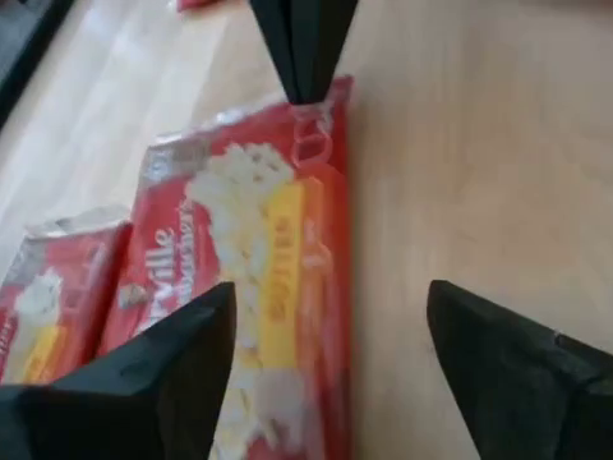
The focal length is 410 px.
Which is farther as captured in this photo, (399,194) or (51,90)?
(51,90)

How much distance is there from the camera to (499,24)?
0.130 meters

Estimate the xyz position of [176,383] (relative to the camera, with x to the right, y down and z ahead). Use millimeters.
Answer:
(-21, 25, 66)

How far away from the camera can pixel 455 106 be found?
5.00 inches

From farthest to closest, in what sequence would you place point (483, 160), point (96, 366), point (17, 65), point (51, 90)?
1. point (17, 65)
2. point (51, 90)
3. point (483, 160)
4. point (96, 366)

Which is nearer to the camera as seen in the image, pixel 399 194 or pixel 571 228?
pixel 571 228

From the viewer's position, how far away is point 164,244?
16.1cm

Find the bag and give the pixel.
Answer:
(267, 243)

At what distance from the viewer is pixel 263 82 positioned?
18.6 cm

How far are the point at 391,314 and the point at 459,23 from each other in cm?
10.0

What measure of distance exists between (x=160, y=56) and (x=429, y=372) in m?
0.243

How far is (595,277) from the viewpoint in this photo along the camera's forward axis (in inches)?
3.56

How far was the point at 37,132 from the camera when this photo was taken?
32.8cm

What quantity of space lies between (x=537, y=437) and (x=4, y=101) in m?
0.500

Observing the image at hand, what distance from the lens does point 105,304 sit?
170mm

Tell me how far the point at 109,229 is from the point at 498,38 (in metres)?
0.172

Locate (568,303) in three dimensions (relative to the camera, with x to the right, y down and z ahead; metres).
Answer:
(0.058, 0.016, 0.091)

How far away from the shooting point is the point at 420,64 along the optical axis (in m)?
0.141
